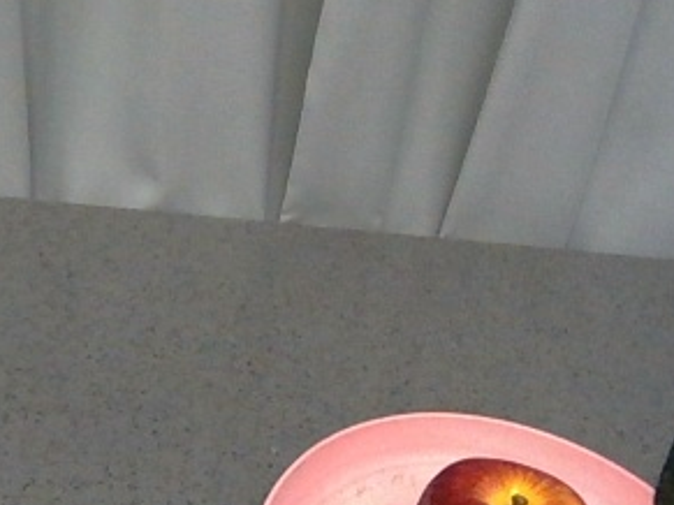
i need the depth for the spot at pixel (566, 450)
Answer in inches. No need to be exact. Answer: 20 inches
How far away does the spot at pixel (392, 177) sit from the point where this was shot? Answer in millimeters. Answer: 732 millimeters
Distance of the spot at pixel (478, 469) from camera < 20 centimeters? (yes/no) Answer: no
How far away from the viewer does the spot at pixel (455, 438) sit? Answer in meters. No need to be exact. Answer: 0.51 meters
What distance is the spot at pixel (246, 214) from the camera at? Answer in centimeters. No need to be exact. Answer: 74 centimeters
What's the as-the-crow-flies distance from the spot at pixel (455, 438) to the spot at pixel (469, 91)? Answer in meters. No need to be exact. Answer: 0.29 meters
